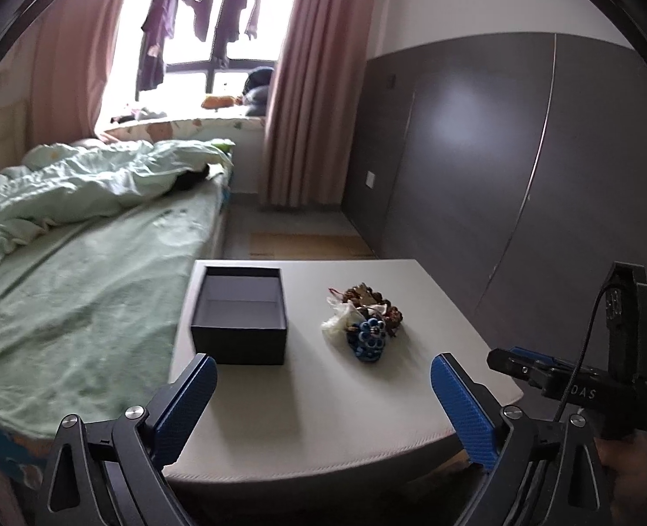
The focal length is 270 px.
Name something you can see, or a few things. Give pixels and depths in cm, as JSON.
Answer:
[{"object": "open black box", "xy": [240, 315], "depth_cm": 33.6}, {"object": "white table", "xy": [364, 420], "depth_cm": 23.3}]

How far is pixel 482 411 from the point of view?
0.218 feet

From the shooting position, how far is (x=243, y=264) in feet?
1.47

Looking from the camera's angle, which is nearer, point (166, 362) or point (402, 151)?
point (166, 362)

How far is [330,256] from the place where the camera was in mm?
1396

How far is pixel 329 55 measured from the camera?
129.5 centimetres

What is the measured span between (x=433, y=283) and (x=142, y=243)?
582mm

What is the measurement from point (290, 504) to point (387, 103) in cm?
160.8

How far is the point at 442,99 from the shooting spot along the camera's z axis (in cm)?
85.3

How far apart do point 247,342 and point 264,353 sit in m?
0.02

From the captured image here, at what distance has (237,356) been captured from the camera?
0.865 ft

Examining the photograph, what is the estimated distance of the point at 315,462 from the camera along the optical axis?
188 mm

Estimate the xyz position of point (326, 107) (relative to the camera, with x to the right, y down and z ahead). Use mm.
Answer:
(22, -993, 1512)

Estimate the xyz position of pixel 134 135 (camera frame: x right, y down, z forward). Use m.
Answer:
(-1.277, -0.893, 1.341)

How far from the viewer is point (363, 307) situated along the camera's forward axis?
33.8 cm

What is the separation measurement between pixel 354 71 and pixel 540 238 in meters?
1.54

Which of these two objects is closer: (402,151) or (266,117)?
(402,151)

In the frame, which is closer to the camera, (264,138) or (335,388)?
(335,388)
